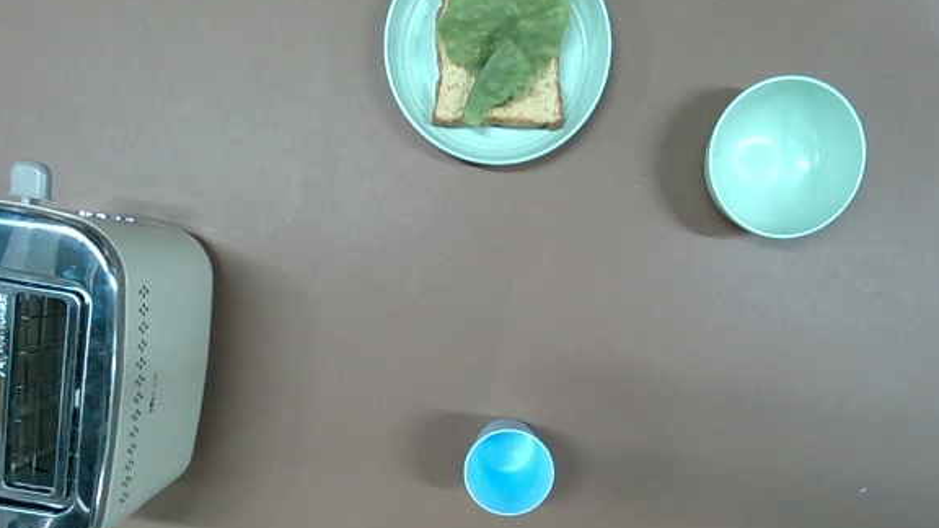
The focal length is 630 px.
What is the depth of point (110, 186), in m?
0.586
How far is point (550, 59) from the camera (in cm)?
55.2
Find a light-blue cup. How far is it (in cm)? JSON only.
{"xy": [509, 466], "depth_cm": 60.9}
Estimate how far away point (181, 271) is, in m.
0.521
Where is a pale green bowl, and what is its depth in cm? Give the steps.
Pixel: (784, 160)
Opposite edges: (785, 77), (785, 237)
Apparent size = 237 - 77 = 160 px
True size: about 13.6 cm
Depth = focal length * true size / apparent size = 630 * 13.6 / 160 = 53.5 cm
